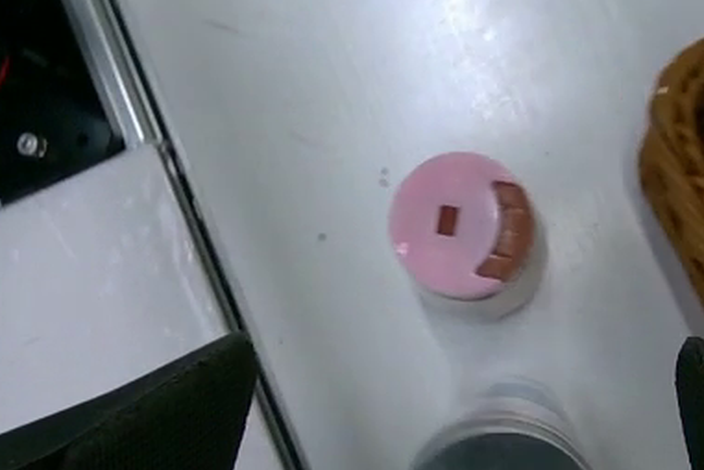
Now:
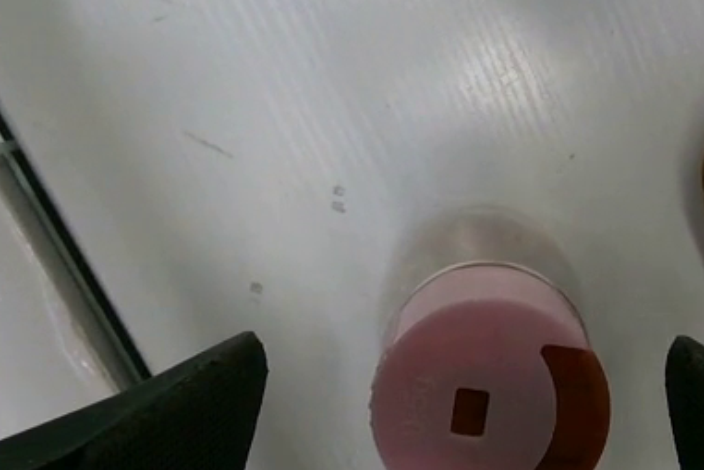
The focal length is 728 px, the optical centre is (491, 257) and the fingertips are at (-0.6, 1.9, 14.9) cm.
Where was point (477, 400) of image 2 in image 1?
[453, 213]
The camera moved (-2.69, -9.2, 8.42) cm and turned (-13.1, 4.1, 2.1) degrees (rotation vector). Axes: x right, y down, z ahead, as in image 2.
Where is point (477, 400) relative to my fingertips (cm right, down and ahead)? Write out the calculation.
Match in image 1: (453, 213)
Lens distortion: small
Corrected for the turn = (453, 213) rotated by (13.1, -4.1, -2.1) degrees = (393, 42)
Parallax in y = 42 - 400 = -358 px
Pixels from centre = 42 - 257 = -215 px
Depth = (focal length * move down - pixels from centre * move ahead) / parallax = (728 * (-9.2) - (-215) * 8.42) / (-358) = (-6697.6 - (-1810.3)) / (-358) = -4887.3 / (-358) = 13.7 cm
Right of the camera = (x - centre x) * depth / focal length = (477 - 491) * 13.7 / 728 = -0.3 cm
Down from the camera = (y - centre y) * depth / focal length = (400 - 257) * 13.7 / 728 = 2.7 cm
From the fingertips = (right, down, depth) - fingertips = (-0.3, 2.7, 13.7) - (-0.6, 1.9, 14.9) = (0.3, 0.8, -1.2) cm
Between the fingers? yes
